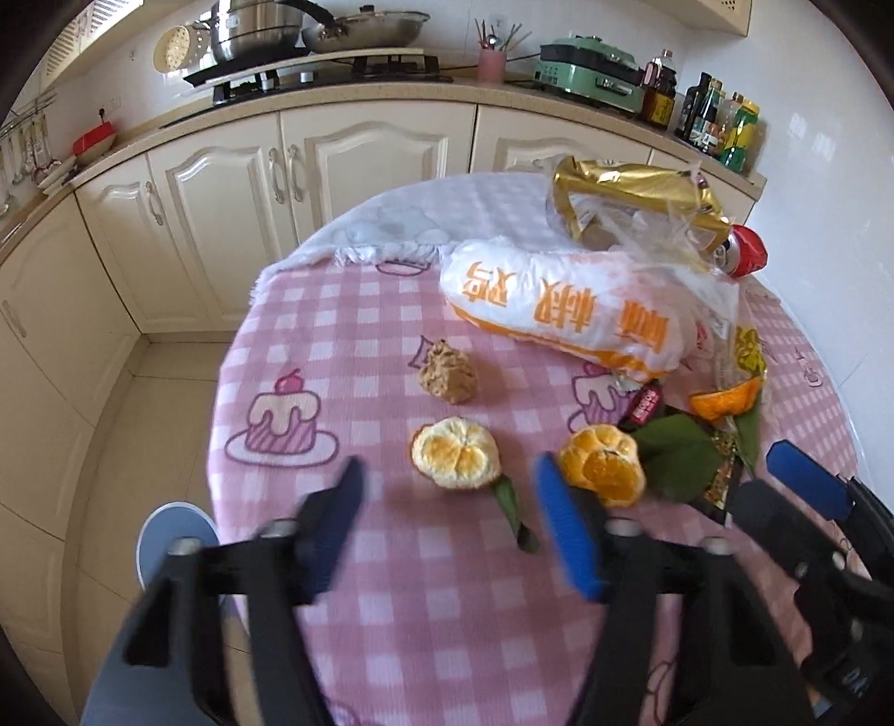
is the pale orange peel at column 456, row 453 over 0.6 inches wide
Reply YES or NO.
YES

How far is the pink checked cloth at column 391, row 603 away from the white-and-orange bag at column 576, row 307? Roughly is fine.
They're about 5 inches apart.

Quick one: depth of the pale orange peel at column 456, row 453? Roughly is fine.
Estimated at 5 inches.

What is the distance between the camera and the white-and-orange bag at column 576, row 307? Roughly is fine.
It's about 5 inches away.

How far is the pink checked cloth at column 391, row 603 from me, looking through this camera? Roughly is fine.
The depth is 4 inches.

